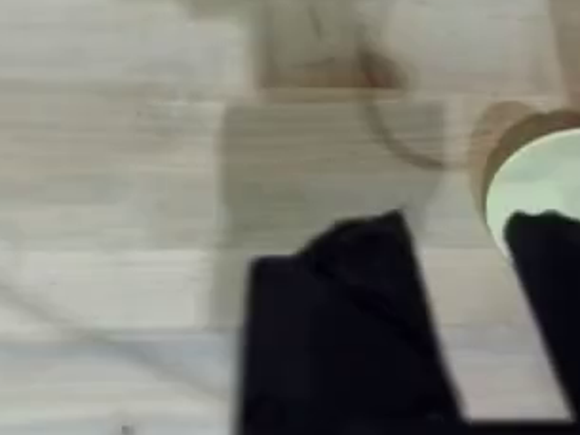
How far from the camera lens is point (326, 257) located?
17.0 cm

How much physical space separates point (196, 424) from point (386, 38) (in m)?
0.247

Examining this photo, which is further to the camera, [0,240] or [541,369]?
[541,369]

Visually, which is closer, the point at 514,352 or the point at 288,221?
the point at 288,221

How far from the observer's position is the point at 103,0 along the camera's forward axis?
34.8 cm

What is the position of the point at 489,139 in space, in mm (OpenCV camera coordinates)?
(114, -45, 393)

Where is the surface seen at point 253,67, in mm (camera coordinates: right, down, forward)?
(-19, -80, 366)

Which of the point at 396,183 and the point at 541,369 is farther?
the point at 541,369

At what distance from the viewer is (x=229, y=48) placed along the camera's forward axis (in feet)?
1.187

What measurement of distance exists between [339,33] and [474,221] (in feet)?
0.442

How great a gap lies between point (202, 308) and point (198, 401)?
0.058 metres

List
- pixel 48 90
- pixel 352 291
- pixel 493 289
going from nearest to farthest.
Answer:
pixel 352 291
pixel 48 90
pixel 493 289

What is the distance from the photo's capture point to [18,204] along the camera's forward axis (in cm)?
36.9

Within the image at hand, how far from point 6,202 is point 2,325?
0.070m

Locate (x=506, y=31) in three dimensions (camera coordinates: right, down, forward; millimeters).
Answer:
(121, -104, 378)

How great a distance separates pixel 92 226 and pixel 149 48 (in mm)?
101

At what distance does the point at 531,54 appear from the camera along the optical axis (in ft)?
1.256

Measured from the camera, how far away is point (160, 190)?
14.82 inches

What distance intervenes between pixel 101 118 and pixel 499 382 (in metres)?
0.284

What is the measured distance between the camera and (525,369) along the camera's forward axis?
0.433m

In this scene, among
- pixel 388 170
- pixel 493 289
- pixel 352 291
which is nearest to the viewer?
pixel 352 291

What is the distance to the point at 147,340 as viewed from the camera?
0.398 m

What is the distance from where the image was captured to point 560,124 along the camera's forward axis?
39.6 cm
